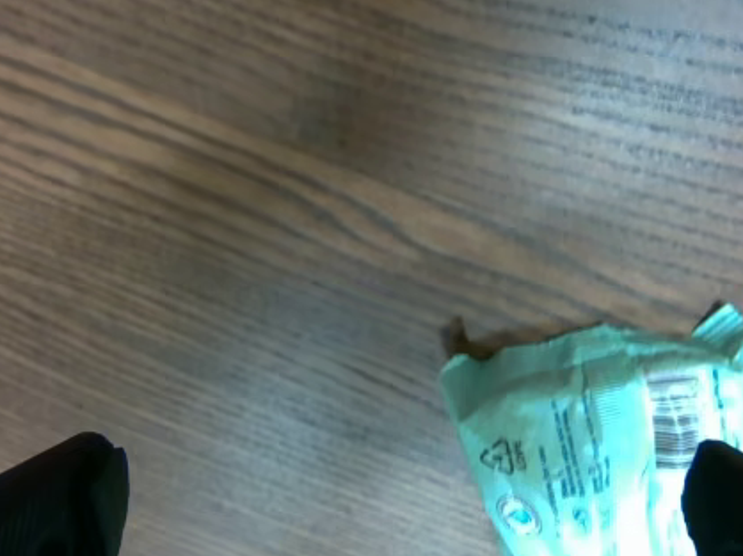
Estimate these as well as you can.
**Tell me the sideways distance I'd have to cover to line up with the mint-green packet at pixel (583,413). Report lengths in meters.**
right: 0.049 meters

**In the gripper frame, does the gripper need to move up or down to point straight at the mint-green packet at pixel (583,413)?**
down

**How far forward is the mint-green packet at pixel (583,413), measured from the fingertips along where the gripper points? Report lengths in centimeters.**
4.5 centimeters

